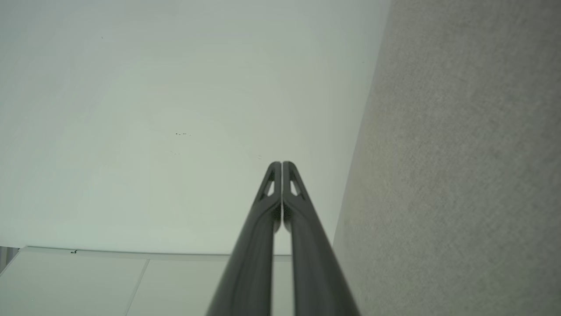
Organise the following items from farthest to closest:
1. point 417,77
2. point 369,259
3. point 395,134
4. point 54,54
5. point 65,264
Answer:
point 65,264 → point 54,54 → point 369,259 → point 395,134 → point 417,77

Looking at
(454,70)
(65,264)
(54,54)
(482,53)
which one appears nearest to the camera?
(482,53)

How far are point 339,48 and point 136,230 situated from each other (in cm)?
98.2

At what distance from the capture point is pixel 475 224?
0.490 ft

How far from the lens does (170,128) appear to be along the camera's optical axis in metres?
0.632

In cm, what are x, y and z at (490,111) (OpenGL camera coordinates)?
(14.2, 2.9, -13.8)

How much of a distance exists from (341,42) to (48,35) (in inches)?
29.21

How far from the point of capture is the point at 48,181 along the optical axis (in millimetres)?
730

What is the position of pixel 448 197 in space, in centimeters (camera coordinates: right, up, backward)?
(14.2, -3.6, -17.5)

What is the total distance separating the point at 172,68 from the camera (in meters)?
0.566

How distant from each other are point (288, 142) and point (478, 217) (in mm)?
552

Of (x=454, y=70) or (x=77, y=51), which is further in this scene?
(x=77, y=51)

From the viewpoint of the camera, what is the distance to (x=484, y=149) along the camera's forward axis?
5.64 inches

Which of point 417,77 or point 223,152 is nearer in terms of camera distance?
point 417,77

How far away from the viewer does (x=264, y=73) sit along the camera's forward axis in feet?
1.874

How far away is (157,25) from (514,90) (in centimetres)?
64.8

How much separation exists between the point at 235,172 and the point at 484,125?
610mm

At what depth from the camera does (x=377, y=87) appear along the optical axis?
32.1cm

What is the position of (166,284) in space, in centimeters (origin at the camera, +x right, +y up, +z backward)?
(-40.6, -47.0, -75.5)

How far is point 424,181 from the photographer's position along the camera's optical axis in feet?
0.671

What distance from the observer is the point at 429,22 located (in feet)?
0.648

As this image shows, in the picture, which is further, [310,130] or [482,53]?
[310,130]

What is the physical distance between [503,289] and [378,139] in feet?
0.696
